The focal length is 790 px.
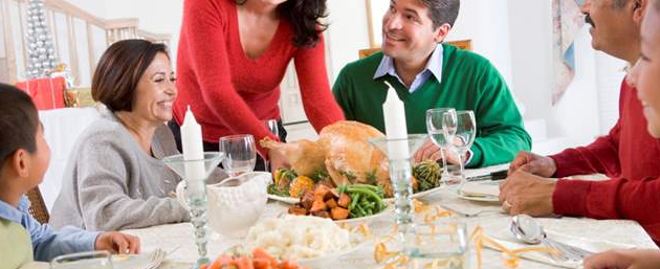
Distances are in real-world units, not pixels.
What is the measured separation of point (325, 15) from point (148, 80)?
2.25ft

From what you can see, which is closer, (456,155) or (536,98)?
(456,155)

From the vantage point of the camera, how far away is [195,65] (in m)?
2.53

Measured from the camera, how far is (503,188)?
1677 millimetres

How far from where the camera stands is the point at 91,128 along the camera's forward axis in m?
2.10

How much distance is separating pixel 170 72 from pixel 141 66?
4.2 inches

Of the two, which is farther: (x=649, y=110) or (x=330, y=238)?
(x=330, y=238)

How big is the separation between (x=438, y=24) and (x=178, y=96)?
0.95 meters

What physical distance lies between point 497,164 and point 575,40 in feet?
10.6

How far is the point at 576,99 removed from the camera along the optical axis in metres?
5.55

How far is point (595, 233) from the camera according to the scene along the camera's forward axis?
1452 millimetres

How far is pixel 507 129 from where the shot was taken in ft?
8.81

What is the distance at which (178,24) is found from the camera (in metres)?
9.17

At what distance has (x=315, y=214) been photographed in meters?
1.61

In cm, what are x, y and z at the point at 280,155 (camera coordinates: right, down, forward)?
(-14, 6, 228)

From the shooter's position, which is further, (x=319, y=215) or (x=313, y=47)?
(x=313, y=47)

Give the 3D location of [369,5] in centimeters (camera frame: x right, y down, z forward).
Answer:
(39, -127, 777)

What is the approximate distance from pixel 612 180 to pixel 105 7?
8428 millimetres

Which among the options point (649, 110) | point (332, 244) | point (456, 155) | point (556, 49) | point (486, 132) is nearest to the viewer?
point (649, 110)

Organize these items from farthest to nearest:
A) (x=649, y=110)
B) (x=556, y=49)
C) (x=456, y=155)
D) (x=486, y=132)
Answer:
(x=556, y=49) → (x=486, y=132) → (x=456, y=155) → (x=649, y=110)

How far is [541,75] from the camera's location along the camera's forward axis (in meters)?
5.88

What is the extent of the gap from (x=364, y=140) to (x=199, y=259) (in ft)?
2.04

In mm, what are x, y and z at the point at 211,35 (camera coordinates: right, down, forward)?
(-382, -320, 2536)
